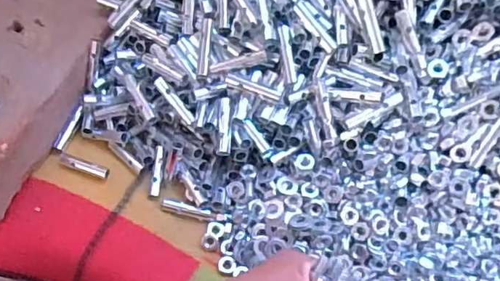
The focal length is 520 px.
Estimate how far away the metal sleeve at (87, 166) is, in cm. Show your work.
Opposite edges: (58, 158), (108, 176)
Actual size ≈ 4.4 cm
Size in pixels = sqrt((108 - 58)^2 + (176 - 158)^2) = 53 px
Distance = focal length * actual size / size in pixels = 520 * 4.4 / 53 = 43.2 cm
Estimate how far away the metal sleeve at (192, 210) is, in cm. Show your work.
Opposite edges: (160, 203), (218, 219)
Actual size ≈ 4.8 cm
Size in pixels = sqrt((218 - 160)^2 + (219 - 203)^2) = 60 px
Distance = focal length * actual size / size in pixels = 520 * 4.8 / 60 = 41.6 cm
